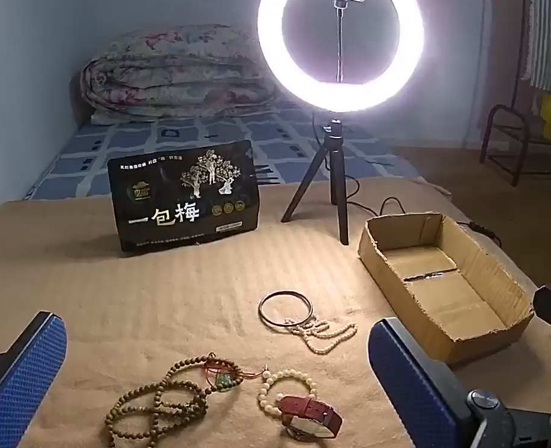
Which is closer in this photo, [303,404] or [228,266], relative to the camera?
[303,404]

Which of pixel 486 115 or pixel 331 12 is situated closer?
pixel 331 12

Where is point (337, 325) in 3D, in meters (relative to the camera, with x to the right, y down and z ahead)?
(0.083, 0.130, 0.462)

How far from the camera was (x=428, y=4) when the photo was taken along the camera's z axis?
170.0 cm

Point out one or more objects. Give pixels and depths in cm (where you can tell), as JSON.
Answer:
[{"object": "pearl necklace", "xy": [327, 336]}, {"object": "tan blanket", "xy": [153, 291], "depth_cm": 48.9}, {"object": "lit ring light", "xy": [340, 33]}, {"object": "folded quilt", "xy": [177, 75], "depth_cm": 117.7}, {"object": "dark bangle", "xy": [286, 310]}, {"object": "red-strapped watch", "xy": [312, 417], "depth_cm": 29.6}]

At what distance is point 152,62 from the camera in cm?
112.1

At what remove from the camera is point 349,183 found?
834mm

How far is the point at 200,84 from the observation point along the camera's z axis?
4.004ft

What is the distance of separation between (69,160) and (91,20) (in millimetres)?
805

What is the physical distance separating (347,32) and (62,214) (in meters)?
0.61

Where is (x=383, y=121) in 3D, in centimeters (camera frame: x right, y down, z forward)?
(64.6, -58.7, 204.2)

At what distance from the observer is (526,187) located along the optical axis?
5.842ft

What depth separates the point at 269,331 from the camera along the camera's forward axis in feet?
1.47

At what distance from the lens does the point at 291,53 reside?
1.690ft

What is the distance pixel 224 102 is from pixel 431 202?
32.30 inches

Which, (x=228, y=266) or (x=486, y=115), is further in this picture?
(x=486, y=115)

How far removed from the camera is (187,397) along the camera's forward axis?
353mm

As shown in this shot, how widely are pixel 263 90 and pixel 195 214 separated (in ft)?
2.84
